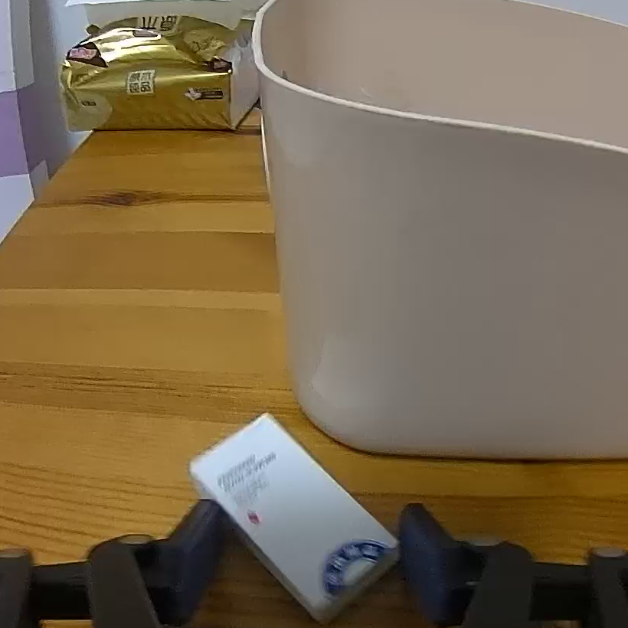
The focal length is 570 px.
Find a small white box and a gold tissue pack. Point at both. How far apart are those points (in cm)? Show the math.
Small white box: pixel (321, 544), depth ≈ 15.3 cm
Gold tissue pack: pixel (164, 57), depth ≈ 35.4 cm
Offset across the image ≈ 29.6 cm
Depth offset = 35.4 - 15.3 = 20.1 cm
Distance = √(offset across the image² + depth offset²) = √(29.6² + 20.1²) = 35.8 cm
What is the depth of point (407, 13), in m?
0.241
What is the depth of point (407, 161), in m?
0.102
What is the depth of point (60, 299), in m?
0.248
